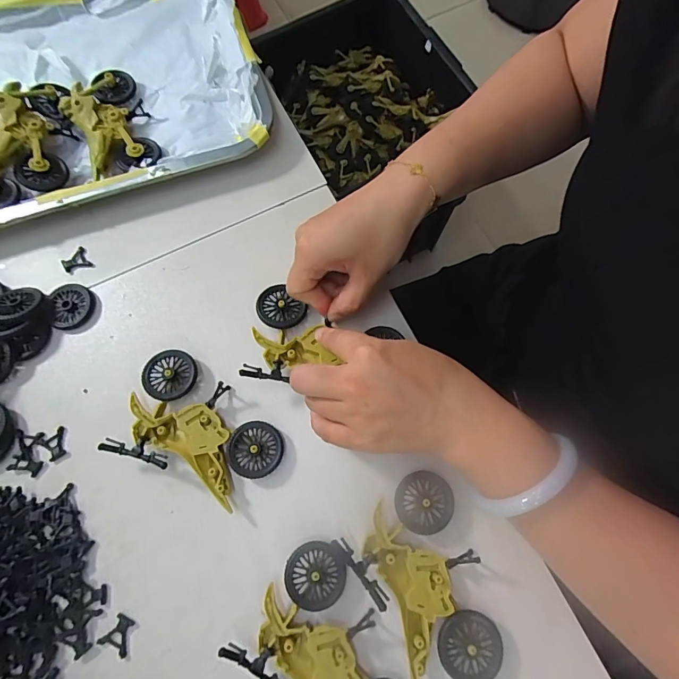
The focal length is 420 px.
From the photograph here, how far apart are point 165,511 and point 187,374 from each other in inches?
3.73

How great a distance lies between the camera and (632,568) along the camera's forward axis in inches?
8.53

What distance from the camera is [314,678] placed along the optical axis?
0.25 m

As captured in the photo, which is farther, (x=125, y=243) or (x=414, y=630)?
(x=125, y=243)

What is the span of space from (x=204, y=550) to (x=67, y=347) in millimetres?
186

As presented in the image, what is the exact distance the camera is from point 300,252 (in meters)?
0.28

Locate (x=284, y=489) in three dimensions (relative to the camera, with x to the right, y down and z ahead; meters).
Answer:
(-0.038, 0.102, 0.288)

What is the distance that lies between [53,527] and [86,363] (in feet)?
0.38

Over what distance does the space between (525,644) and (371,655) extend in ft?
0.31

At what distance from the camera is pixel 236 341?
1.074 feet

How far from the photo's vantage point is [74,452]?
301 mm

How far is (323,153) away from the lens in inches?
34.05

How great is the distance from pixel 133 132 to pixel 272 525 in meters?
0.35

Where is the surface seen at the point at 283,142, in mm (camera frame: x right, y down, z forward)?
(-51, -180, 384)

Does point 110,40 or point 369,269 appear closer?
point 369,269

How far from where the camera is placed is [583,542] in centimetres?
22.4

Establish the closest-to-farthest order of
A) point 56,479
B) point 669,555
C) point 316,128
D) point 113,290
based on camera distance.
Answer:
point 669,555 < point 56,479 < point 113,290 < point 316,128

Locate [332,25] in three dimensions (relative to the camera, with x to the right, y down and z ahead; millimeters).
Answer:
(-14, -633, 849)

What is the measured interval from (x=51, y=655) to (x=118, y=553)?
6.5 centimetres

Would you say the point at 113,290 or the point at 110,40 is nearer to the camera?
the point at 113,290

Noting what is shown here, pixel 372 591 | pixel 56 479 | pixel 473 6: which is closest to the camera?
pixel 372 591

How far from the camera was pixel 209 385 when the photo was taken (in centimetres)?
31.4

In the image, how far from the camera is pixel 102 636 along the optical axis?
0.866 ft
